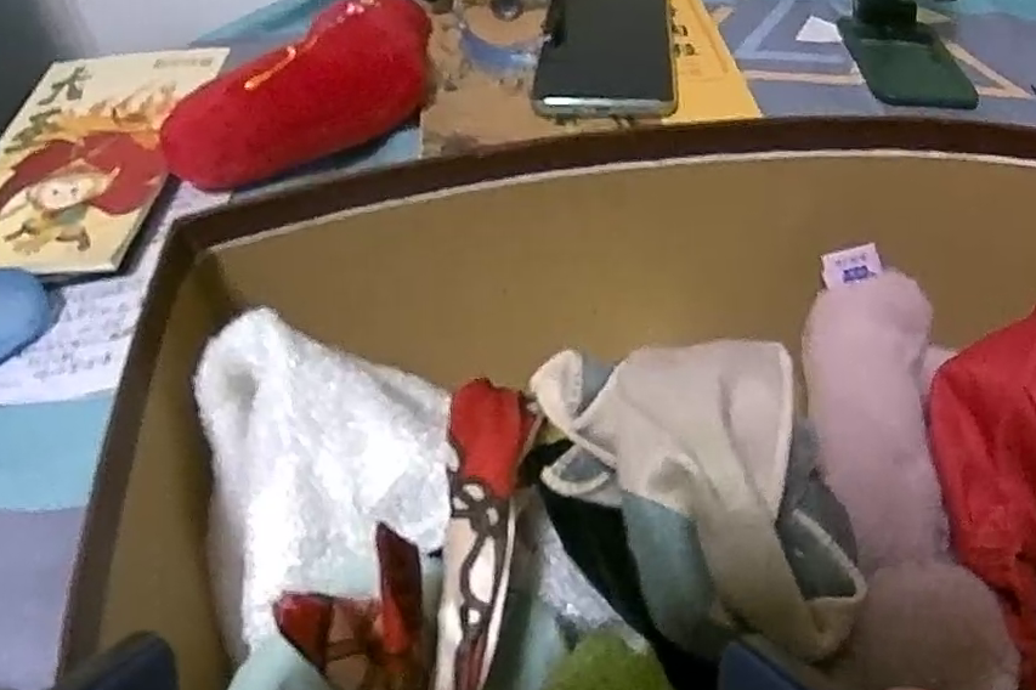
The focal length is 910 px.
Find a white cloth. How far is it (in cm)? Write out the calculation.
Location: (328, 442)
Edges: (214, 488), (444, 469)
Size in pixels = sqrt((444 - 214)^2 + (488 - 469)^2) = 231 px
True size: about 6.0 cm
Depth = focal length * true size / size in pixels = 910 * 6.0 / 231 = 23.6 cm
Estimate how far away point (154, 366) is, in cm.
23.0
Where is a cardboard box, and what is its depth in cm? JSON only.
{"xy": [626, 239], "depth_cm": 27.7}
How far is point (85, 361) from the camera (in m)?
0.399
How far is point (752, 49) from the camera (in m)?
0.491
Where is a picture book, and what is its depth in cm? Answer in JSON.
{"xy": [58, 201], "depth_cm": 45.9}
